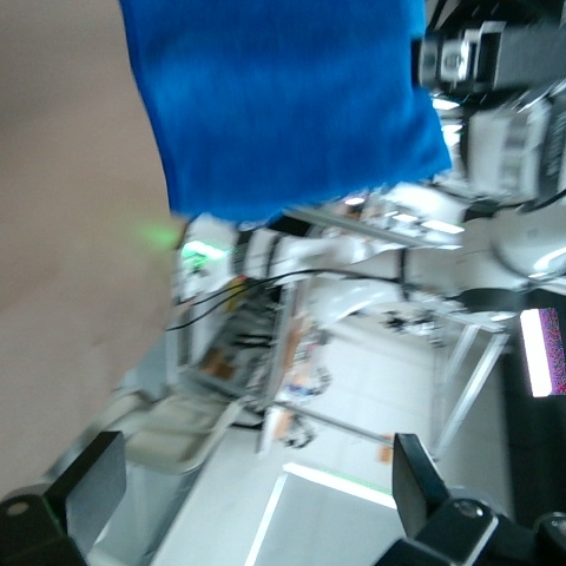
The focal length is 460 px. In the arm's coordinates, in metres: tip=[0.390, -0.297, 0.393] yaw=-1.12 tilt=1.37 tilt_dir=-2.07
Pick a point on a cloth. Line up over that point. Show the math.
Cloth: pixel (272, 106)
Spot straight below the gripper: left of the image
Offset right in the image ≈ 0.181 m
Offset up in the image ≈ 0.007 m
Image right, in the arm's axes = (cos(yaw), sin(yaw)) = (cos(-1.12), sin(-1.12)) = (0.436, -0.900)
Image up, in the arm's axes = (-sin(yaw), cos(yaw)) = (0.900, 0.436)
Move = offset right × image right + offset up × image up = 0.181 × (0.436, -0.900) + 0.007 × (0.900, 0.436) = (0.085, -0.160) m
New position = tip + move = (0.390, -0.297) + (0.085, -0.160) = (0.475, -0.457) m
Distance to move = √(0.085² + (-0.160)²) = 0.181 m
Lined up already (within 0.02 m)? 0.181 ≥ 0.02, so no
